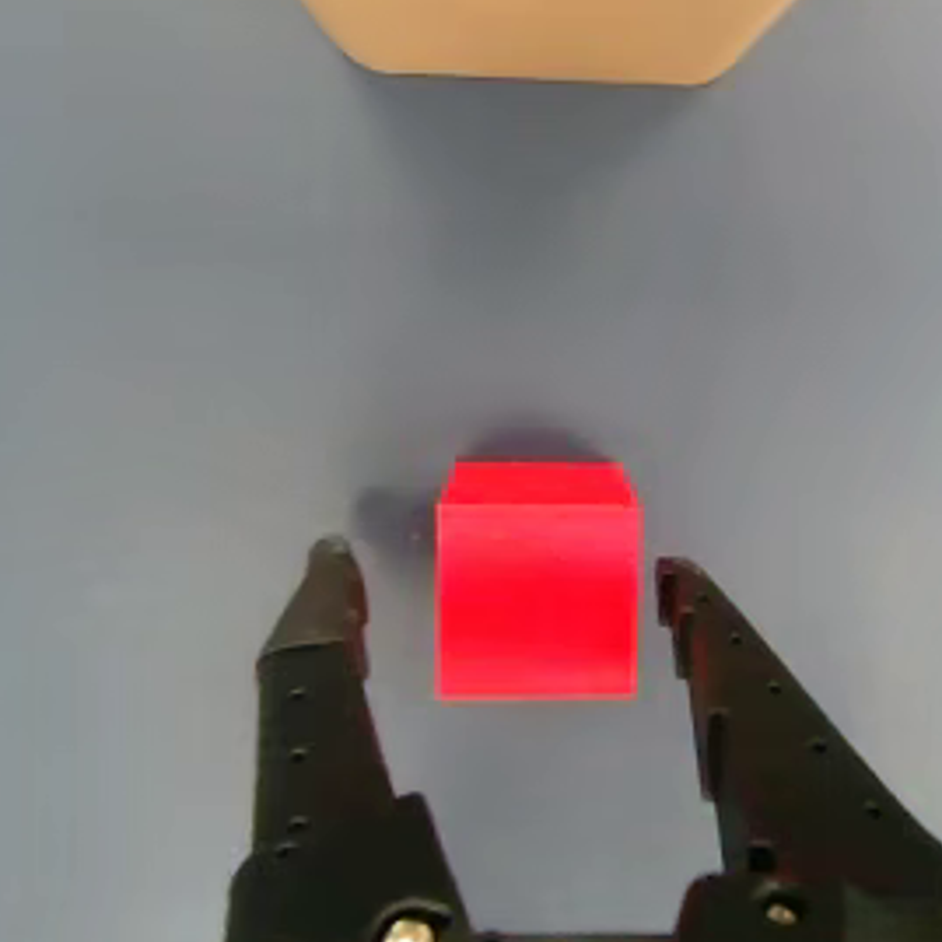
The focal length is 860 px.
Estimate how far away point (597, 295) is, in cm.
18.4
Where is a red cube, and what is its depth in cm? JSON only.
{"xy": [534, 537], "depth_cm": 13.9}
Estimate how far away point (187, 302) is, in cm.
17.8
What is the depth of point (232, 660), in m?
0.175
